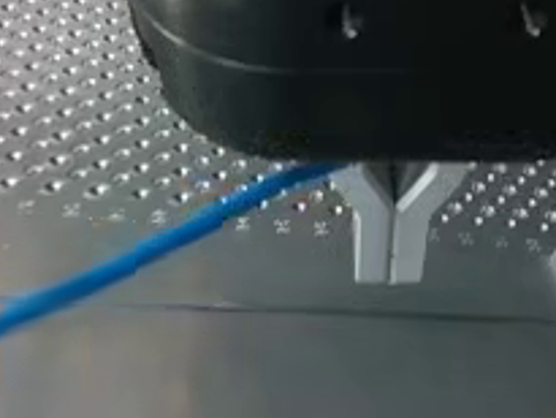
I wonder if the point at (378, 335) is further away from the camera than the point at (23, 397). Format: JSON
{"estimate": true}

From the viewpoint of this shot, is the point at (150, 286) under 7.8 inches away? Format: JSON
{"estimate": false}

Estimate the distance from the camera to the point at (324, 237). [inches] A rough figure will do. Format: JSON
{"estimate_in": 16}

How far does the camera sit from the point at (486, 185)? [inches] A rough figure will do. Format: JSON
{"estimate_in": 18}

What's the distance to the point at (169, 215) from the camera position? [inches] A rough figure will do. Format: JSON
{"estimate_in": 16}

